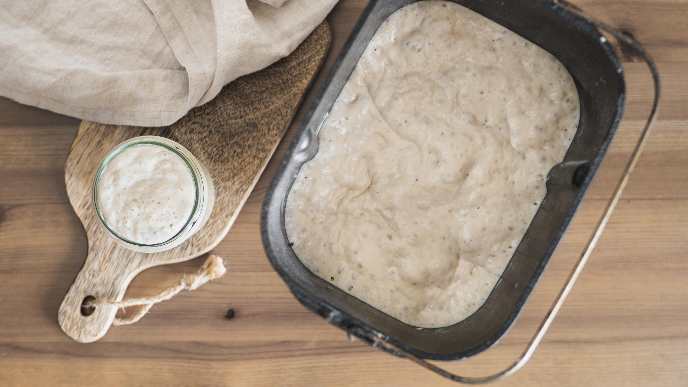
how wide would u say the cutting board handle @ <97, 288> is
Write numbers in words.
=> Four centimetres.
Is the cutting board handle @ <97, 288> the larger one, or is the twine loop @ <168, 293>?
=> The twine loop.
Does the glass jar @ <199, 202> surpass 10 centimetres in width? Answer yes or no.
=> No.
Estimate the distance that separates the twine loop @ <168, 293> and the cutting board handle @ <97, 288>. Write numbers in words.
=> Five centimetres.
